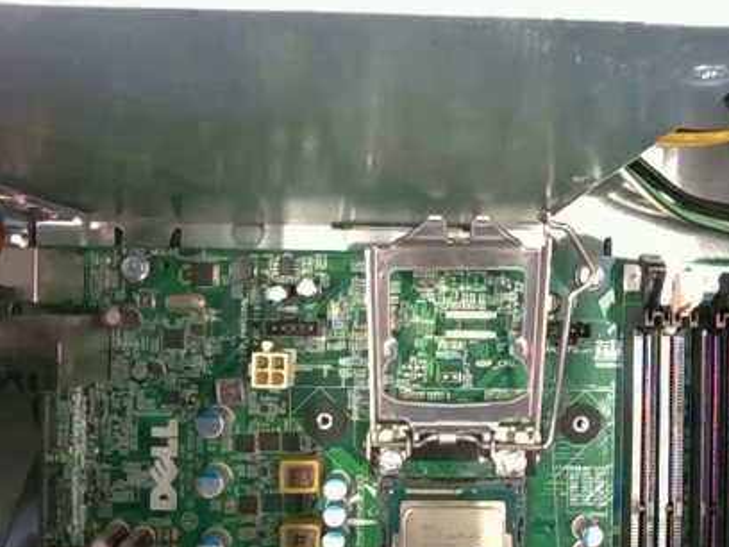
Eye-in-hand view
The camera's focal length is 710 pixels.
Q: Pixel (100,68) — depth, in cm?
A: 8.8
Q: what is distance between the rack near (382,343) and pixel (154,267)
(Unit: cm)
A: not in this picture
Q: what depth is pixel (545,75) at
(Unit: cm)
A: 8.3
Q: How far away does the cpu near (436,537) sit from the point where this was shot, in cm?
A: 19.7
